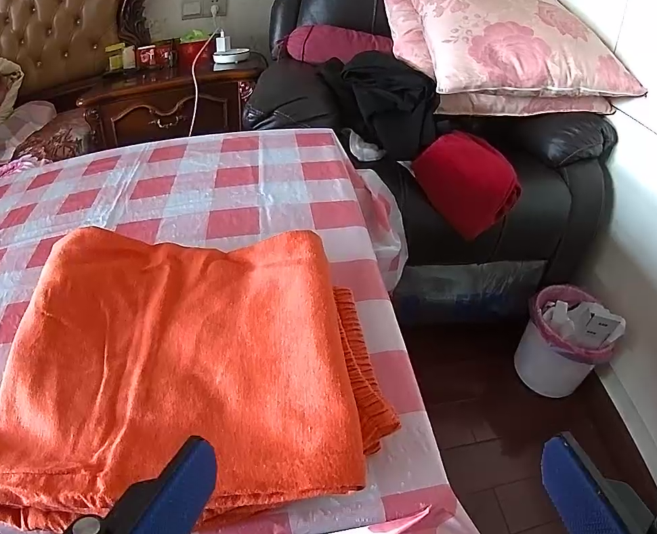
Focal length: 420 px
Query: Which one is more in the foreground, point <404, 423> or point <203, 36>?
Result: point <404, 423>
Query: What's the z-distance of point <431, 78> from the camera? Report lengths in mm.
Result: 836 millimetres
Query: Depth to point <166, 43>, please. Report lengths in mm.
Result: 1218 millimetres
Query: What's the depth to point <569, 66>? Report lengths in mm.
Result: 761 millimetres
Query: Can you tell me whether point <33, 282> or point <473, 196> is closer to the camera?
Result: point <33, 282>
Query: how far apart point <33, 282> and point <166, 43>
Report lengths in mm.
Result: 1168 millimetres
